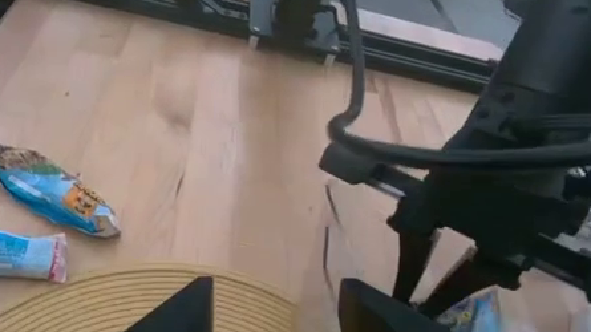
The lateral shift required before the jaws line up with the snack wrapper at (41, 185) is 16 cm to the left.
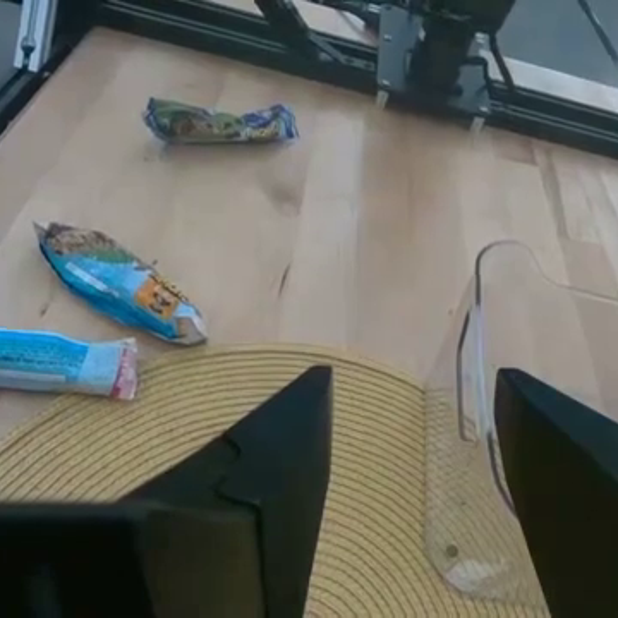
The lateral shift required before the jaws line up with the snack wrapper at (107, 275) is 17 cm to the left.
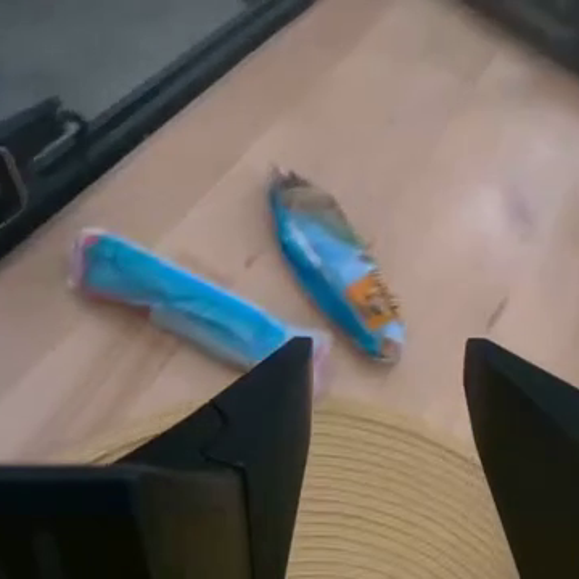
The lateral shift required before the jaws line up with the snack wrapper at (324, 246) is 2 cm to the left.
